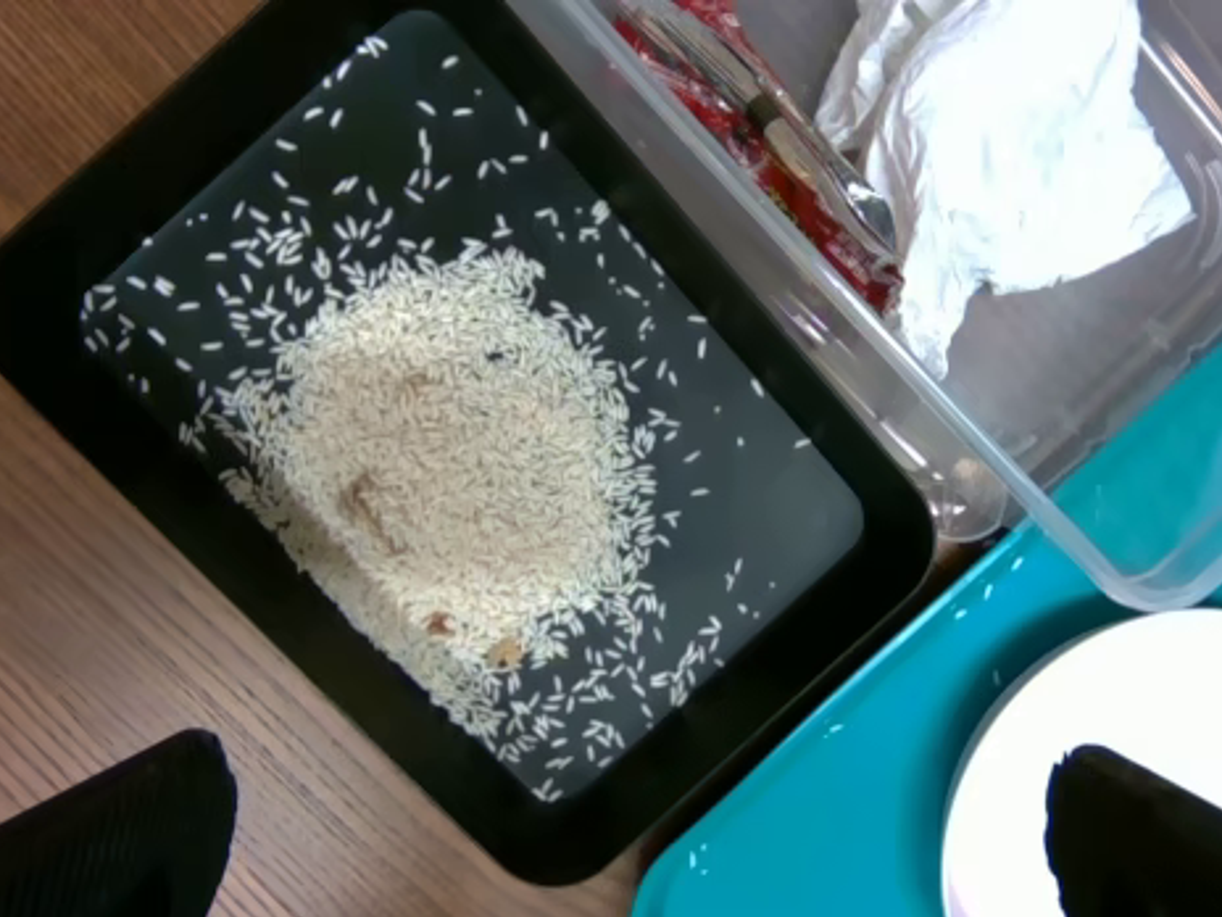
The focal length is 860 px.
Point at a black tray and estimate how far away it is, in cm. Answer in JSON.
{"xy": [551, 841], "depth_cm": 31.1}
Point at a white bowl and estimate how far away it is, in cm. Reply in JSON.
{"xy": [1202, 689], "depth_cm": 33.5}
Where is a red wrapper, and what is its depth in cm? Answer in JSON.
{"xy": [873, 277], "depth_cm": 27.3}
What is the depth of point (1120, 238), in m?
0.308
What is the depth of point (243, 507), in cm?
30.4
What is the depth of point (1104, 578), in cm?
22.5
